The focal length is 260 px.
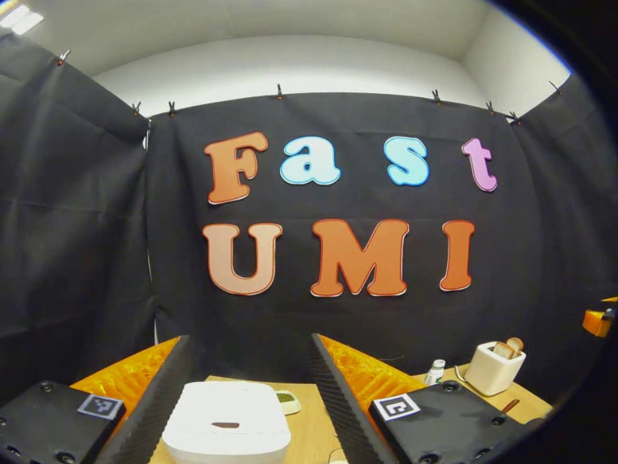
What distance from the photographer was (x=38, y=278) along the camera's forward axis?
0.402 metres

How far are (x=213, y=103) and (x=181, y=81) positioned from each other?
0.370 m

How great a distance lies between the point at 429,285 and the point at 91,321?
4.214ft

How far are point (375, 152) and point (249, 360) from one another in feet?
3.677

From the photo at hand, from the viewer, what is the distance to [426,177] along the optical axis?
975 millimetres

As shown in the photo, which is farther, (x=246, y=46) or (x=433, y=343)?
(x=246, y=46)

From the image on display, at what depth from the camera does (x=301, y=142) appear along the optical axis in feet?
3.382

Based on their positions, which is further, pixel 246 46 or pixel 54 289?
pixel 246 46

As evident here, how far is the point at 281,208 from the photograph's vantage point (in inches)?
39.16

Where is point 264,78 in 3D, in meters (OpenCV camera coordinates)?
(-0.181, -0.938, 1.124)

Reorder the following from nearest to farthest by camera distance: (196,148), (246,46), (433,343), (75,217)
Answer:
(75,217), (433,343), (196,148), (246,46)

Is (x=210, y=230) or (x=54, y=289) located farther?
(x=210, y=230)

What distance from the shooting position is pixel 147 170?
103.0cm

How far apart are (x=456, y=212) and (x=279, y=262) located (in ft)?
2.562

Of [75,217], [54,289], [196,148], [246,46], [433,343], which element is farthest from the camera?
[246,46]

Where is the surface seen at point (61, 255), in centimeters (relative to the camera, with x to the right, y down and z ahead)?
(-76.1, 8.7, 51.1)

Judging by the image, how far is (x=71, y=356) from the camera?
1.479 feet

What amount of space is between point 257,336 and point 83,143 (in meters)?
1.129

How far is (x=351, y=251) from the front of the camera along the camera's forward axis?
95.4 cm

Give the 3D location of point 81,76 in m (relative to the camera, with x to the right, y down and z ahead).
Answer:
(-0.835, -0.744, 0.506)

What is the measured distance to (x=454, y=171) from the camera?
3.183ft

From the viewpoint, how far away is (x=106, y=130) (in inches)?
29.29

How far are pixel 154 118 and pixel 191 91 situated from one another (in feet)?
0.901
